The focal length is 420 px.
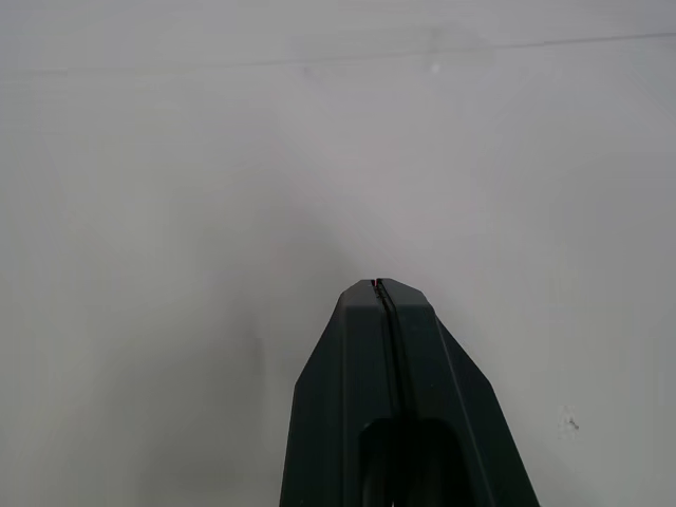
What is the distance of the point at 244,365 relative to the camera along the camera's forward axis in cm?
11.6

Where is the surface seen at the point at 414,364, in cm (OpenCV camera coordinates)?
(1.1, 1.7, 6.3)

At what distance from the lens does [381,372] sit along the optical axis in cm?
6.3

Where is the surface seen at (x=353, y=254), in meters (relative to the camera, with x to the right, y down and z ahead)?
(0.005, -0.001, 0.147)

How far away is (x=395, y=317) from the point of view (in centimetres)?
7.2

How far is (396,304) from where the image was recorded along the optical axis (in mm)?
74

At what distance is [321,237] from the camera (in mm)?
151

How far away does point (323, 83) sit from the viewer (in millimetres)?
222

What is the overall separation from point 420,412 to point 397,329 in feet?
0.049

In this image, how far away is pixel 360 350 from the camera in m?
0.066

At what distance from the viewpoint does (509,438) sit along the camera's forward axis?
0.192ft

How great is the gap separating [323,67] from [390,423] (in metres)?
0.217

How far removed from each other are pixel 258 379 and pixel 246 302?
2.6 centimetres

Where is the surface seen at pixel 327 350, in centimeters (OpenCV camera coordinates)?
(-0.2, 1.6, 7.0)

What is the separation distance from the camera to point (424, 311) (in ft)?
0.240
